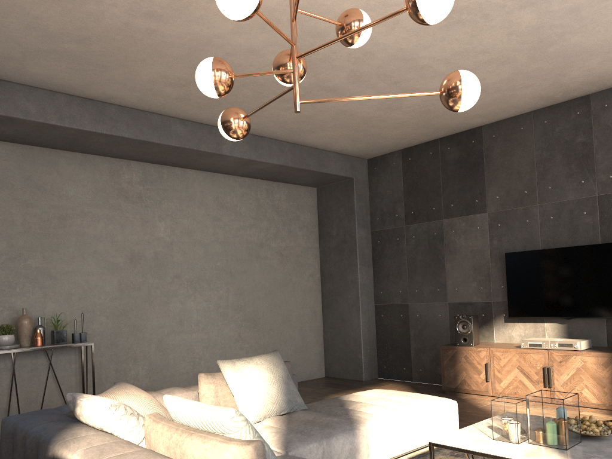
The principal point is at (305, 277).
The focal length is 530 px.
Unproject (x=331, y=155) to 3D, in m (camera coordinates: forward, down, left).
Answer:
(6.91, -1.60, -0.33)

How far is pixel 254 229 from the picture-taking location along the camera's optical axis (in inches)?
272

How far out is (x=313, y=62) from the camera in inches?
168

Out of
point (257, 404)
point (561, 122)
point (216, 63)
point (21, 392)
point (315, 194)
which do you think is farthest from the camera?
point (315, 194)

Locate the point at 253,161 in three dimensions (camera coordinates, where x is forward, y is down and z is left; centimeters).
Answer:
(608, -135, 60)

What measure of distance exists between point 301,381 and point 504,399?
449cm

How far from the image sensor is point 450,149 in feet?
21.1

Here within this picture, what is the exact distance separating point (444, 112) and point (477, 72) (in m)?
1.01

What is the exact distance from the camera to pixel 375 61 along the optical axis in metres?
4.31

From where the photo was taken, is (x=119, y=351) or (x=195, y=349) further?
(x=195, y=349)

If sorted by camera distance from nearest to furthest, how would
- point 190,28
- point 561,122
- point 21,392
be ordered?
point 190,28 < point 21,392 < point 561,122

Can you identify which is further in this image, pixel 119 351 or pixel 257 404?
pixel 119 351

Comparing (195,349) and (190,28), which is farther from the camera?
(195,349)

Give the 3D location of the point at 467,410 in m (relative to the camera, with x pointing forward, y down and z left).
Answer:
(5.09, 1.28, -1.55)

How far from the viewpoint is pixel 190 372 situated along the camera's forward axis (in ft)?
20.2

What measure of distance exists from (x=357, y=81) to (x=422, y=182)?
2.34 metres

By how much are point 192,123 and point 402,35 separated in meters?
2.51

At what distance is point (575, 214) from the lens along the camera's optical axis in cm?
535

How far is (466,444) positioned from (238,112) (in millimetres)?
2243

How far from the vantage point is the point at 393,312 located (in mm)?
7076

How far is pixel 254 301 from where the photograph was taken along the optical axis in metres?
6.85

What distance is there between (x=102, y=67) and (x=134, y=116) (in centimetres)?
91

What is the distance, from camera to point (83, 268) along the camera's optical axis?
5.41m
